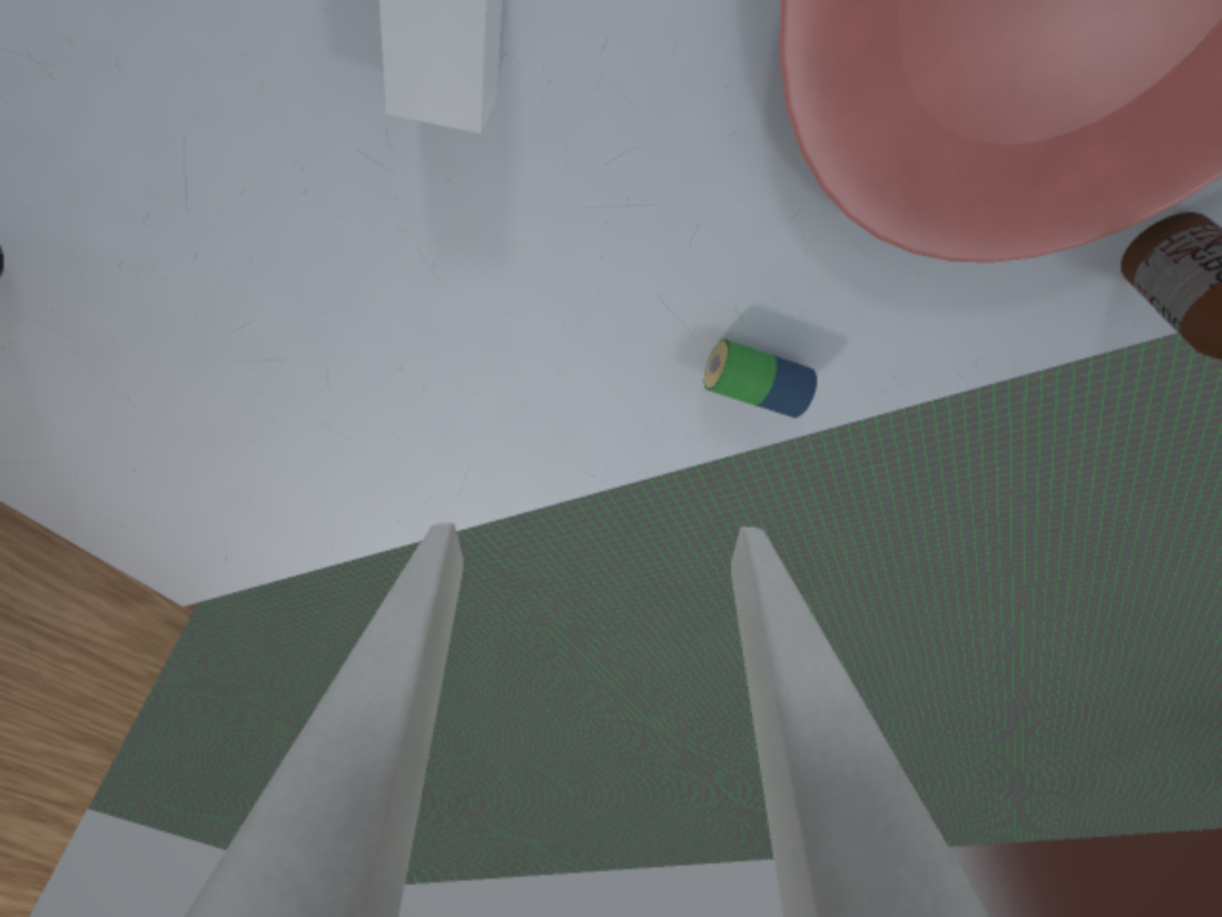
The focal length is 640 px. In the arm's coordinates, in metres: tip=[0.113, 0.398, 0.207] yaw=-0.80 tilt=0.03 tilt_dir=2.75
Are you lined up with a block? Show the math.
Block: pixel (442, 60)
Where the gripper would land: (624, 34)
Offset right in the image ~ -0.071 m
Offset up in the image ~ 0.000 m
Image right, in the arm's axes = (cos(yaw), sin(yaw)) = (cos(-0.80), sin(-0.80)) = (0.697, -0.717)
Image up, in the arm's axes = (-sin(yaw), cos(yaw)) = (0.717, 0.697)
Move = offset right * image right + offset up * image up = -0.071 * (0.697, -0.717) + 0.000 * (0.717, 0.697) = (-0.049, 0.051) m
Target = tip + move = (0.113, 0.398) + (-0.049, 0.051) = (0.064, 0.449) m
Length of the move = sqrt((-0.049)**2 + 0.051**2) = 0.071 m
Lined up (within 0.02 m)? 0.071 >= 0.02, so no
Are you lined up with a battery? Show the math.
Battery: pixel (760, 379)
Where the gripper would land: (624, 34)
Offset right in the image ~ 0.088 m
Offset up in the image ~ -0.166 m
Image right, in the arm's axes = (cos(yaw), sin(yaw)) = (cos(-0.80), sin(-0.80)) = (0.697, -0.717)
Image up, in the arm's axes = (-sin(yaw), cos(yaw)) = (0.717, 0.697)
Move = offset right * image right + offset up * image up = 0.088 * (0.697, -0.717) + (-0.166) * (0.717, 0.697) = (-0.058, -0.179) m
Target = tip + move = (0.113, 0.398) + (-0.058, -0.179) = (0.055, 0.219) m
Length of the move = sqrt((-0.058)**2 + (-0.179)**2) = 0.188 m
Lined up (within 0.02 m)? 0.188 >= 0.02, so no
